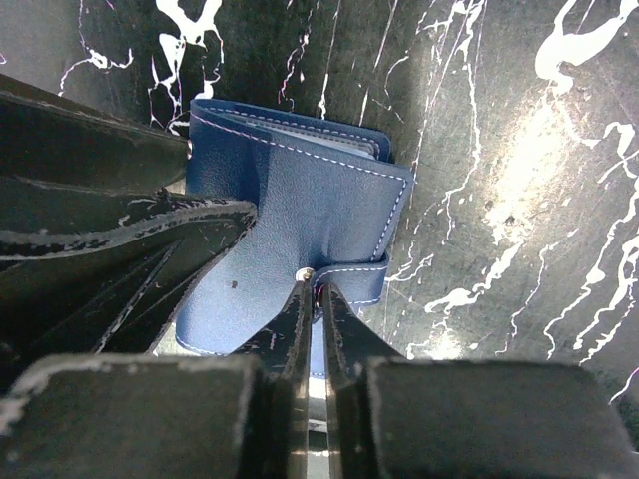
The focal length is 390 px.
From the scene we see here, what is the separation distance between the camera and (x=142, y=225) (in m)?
0.088

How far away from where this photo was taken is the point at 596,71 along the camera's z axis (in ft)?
0.421

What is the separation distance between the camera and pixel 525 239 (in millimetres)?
158

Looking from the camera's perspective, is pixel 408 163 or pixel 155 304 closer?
pixel 155 304

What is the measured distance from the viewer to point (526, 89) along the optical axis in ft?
0.434

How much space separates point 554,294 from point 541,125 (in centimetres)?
7.6

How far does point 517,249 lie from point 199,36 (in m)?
0.145

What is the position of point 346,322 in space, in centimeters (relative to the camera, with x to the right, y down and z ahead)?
(0.6, 2.1, 10.3)

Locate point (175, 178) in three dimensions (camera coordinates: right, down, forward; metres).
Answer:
(-0.054, -0.024, 0.141)

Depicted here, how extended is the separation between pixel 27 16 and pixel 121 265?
10.3 centimetres

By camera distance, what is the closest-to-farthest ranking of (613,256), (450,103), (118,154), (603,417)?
(603,417) < (118,154) < (450,103) < (613,256)

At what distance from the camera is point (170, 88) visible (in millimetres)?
139

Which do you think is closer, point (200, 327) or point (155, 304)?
point (155, 304)

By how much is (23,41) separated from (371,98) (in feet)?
0.404

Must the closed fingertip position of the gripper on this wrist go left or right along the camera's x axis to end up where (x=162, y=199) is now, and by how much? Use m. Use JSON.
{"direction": "left", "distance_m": 0.039}

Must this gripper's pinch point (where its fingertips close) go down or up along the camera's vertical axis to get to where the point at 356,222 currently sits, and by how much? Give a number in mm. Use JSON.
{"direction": "up", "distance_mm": 27}

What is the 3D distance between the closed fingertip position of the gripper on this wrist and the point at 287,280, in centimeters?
1.5

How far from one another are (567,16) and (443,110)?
0.045 meters

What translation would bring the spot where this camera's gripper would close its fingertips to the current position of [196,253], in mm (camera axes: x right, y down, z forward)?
(-37, -16, -30)

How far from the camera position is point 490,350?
0.186 metres

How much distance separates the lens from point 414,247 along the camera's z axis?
16.3 cm

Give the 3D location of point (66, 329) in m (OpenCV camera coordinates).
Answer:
(-0.060, 0.020, 0.090)

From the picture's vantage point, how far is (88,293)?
0.299ft

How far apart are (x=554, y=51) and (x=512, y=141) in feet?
0.099

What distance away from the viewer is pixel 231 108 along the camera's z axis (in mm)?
138

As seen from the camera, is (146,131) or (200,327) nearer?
(146,131)

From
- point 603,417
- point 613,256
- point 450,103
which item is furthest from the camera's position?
point 613,256
